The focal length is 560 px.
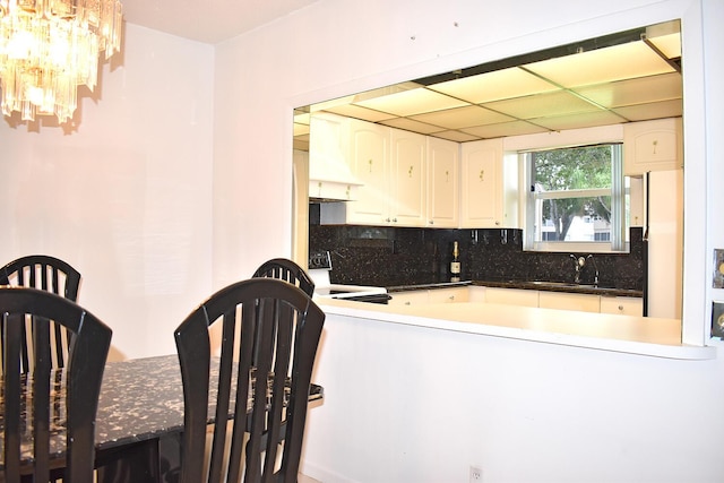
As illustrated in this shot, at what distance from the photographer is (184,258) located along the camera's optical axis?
3676 mm

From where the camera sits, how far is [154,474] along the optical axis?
1818 millimetres

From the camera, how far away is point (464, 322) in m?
2.29

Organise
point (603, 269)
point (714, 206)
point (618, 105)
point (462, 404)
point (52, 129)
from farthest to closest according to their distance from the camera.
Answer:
1. point (603, 269)
2. point (618, 105)
3. point (52, 129)
4. point (462, 404)
5. point (714, 206)

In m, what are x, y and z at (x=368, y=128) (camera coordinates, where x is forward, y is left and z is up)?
(4.54, -0.05, 0.91)

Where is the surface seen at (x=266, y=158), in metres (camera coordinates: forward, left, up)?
(3.40, 0.58, 0.50)

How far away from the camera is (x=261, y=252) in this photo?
3.42m

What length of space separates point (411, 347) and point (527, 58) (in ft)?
4.37

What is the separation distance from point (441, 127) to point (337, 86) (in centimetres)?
195

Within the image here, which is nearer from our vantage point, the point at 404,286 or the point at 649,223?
the point at 649,223

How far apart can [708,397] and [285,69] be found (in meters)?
2.61

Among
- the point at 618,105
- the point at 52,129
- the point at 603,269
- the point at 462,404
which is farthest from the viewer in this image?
the point at 603,269

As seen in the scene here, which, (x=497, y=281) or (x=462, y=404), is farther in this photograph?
(x=497, y=281)

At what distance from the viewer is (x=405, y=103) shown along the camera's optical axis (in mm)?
3855

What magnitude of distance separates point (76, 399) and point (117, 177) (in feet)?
8.44

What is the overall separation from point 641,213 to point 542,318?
2726 millimetres

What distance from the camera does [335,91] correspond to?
2943 mm

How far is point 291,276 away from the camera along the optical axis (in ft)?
7.76

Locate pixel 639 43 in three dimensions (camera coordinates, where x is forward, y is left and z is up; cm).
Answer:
(268, -132, 94)

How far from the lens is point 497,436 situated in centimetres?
224

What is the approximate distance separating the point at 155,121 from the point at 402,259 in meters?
2.65

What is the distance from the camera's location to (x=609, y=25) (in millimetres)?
1980

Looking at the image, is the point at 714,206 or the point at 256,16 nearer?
the point at 714,206
